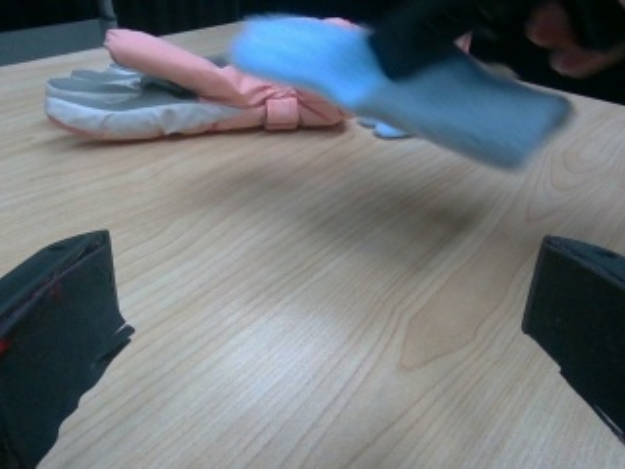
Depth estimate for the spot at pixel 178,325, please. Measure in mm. 160
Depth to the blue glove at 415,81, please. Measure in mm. 167
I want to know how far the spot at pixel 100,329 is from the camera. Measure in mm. 74
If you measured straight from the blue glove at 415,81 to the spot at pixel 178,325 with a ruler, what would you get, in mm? 131
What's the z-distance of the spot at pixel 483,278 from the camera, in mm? 195
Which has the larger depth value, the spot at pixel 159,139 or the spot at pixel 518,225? spot at pixel 159,139
